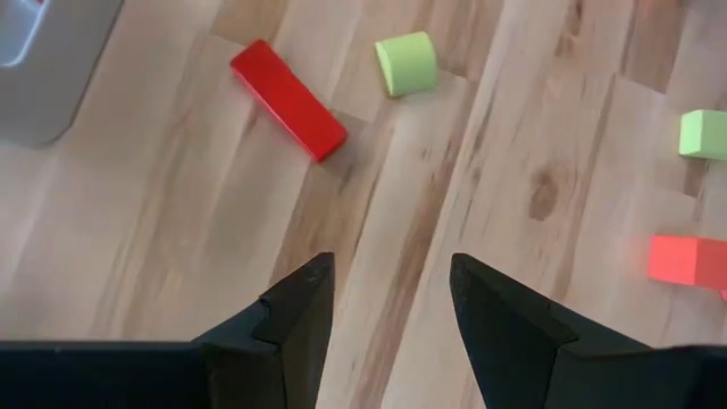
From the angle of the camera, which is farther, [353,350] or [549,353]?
[353,350]

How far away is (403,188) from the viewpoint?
0.229m

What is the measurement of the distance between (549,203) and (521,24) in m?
0.121

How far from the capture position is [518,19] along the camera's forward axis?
0.244 m

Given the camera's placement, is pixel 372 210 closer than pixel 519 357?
No

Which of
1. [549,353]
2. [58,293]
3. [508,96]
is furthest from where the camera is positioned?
[508,96]

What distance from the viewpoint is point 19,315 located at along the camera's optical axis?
0.197 metres

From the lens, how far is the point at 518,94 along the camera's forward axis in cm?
24.2

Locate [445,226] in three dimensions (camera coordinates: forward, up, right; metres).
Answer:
(0.232, -0.012, 0.050)

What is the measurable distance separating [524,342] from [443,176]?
17.2cm

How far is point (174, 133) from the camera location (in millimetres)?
212

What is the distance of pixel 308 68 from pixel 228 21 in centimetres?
5.5

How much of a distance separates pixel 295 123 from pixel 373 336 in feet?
0.441

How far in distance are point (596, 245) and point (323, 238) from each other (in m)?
0.182

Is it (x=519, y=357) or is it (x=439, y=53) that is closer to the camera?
(x=519, y=357)

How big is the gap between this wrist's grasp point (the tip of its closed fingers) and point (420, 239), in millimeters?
122

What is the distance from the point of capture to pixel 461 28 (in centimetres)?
23.9

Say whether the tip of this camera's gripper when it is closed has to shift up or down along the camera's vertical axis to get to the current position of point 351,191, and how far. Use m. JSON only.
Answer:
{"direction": "up", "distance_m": 0.029}

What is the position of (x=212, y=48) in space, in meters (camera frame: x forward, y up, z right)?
(0.217, 0.095, -0.091)

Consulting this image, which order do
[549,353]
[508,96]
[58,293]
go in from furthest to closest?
[508,96], [58,293], [549,353]

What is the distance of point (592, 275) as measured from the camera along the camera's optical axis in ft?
0.799

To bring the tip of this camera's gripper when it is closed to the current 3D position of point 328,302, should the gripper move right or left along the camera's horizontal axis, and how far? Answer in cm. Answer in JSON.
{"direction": "left", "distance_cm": 1.9}

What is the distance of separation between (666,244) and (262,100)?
0.894ft

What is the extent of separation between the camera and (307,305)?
0.239 ft

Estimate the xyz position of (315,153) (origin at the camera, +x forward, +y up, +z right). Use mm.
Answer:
(210, 31, -29)

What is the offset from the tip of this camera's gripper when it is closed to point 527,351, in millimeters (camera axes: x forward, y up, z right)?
(-43, -7, 19)

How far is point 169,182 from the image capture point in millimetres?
210
